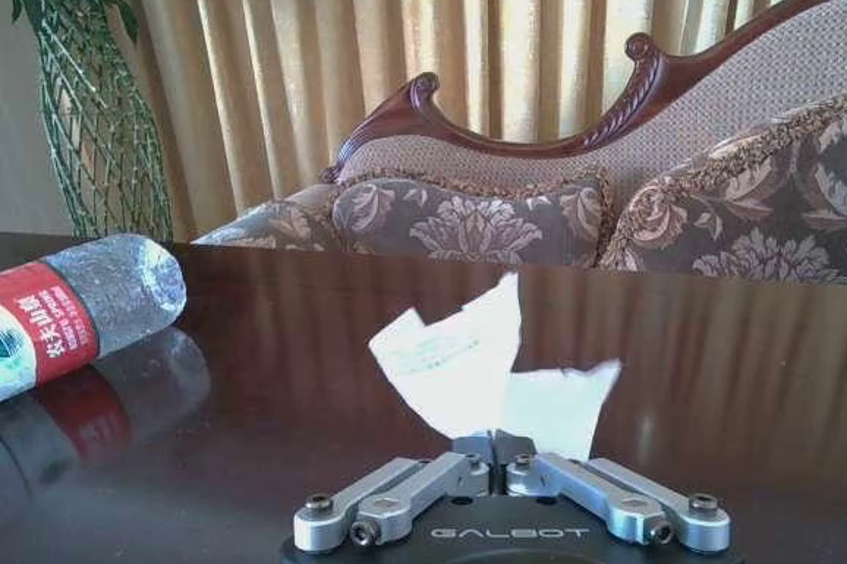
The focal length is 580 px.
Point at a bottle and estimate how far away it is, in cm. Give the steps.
Location: (76, 303)
Endpoints: (56, 254), (99, 357)
Size in pixels = √((99 − 56)² + (357 − 254)²) = 112 px
Real size ≈ 6.0 cm
Distance from the camera = focal length × real size ÷ size in pixels = 580 × 6.0 ÷ 112 = 31.1 cm
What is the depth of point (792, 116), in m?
1.17
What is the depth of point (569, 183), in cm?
138.0
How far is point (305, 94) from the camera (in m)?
2.23
